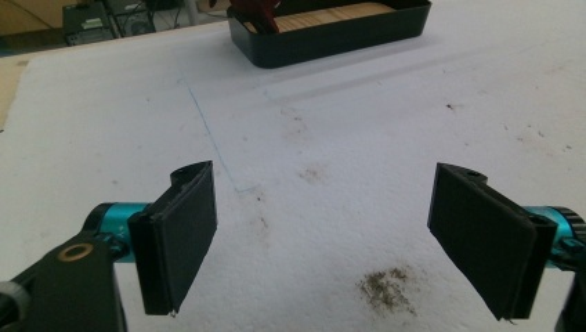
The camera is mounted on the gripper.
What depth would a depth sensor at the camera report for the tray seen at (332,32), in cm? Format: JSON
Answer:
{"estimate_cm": 27.2}
